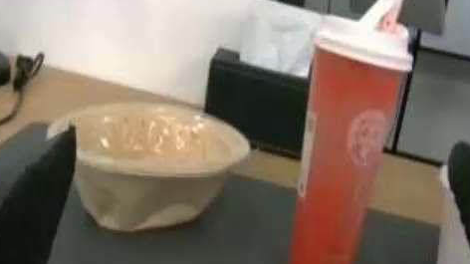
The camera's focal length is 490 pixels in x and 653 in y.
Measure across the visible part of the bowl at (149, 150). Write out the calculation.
Actual span ≈ 13.0 cm
Opposite edges: (143, 103), (160, 226)
Span in pixels = √((160 − 143)² + (226 − 103)²) = 124 px
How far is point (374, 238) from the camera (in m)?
0.591
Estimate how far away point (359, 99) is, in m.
0.396
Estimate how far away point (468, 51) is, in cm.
299.6
